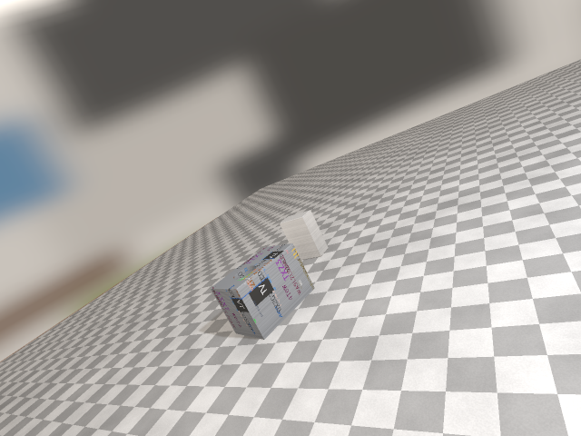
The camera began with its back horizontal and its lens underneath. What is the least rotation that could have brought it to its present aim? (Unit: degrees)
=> 78 deg
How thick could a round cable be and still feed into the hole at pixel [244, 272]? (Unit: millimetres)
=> 23 mm
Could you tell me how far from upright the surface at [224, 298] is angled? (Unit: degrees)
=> 0 deg
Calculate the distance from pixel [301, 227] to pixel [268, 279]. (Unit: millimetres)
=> 116 mm
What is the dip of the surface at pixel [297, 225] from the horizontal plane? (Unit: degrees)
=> 90 deg
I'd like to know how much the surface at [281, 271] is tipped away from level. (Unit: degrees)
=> 90 deg
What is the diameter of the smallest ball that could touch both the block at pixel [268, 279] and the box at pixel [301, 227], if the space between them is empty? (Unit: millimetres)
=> 62 mm
